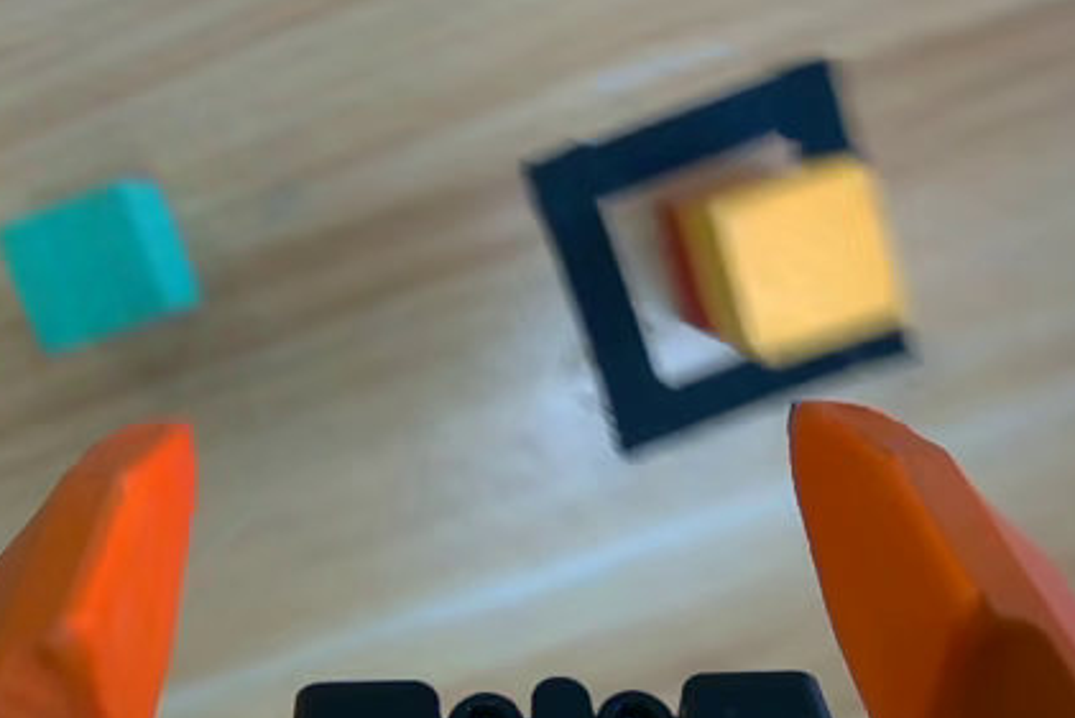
- What's the minimum gripper opening that fits around the green cube in m?
- About 0.051 m
- How far is the green cube at x=95, y=267 from the square at x=588, y=256 in m?
- About 0.152 m
- What's the camera's distance to the square in m?
- About 0.325 m
